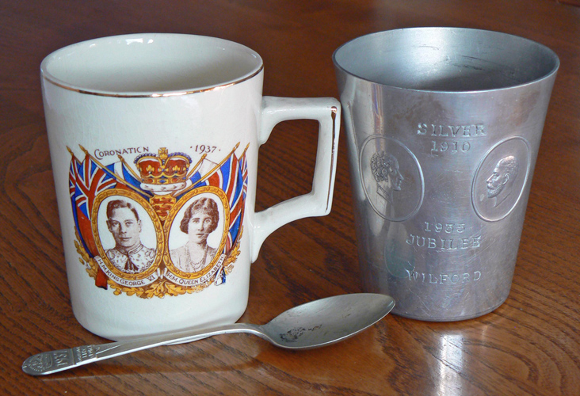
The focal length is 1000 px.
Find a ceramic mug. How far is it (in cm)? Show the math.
Pixel: (167, 177)
Endpoints: (155, 333), (177, 34)
Apparent size = √((177 - 155)² + (333 - 34)²) = 300 px
True size ≈ 10.9 cm
Distance = focal length × true size / apparent size = 1000 × 10.9 / 300 = 36.3 cm
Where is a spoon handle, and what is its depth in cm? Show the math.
Pixel: (120, 349)
Endpoints: (22, 366), (257, 325)
Apparent size = √((257 - 22)² + (366 - 325)²) = 239 px
True size ≈ 8.5 cm
Distance = focal length × true size / apparent size = 1000 × 8.5 / 239 = 35.6 cm
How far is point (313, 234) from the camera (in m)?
0.449
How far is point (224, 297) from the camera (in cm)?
38.3
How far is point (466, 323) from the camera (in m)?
0.389
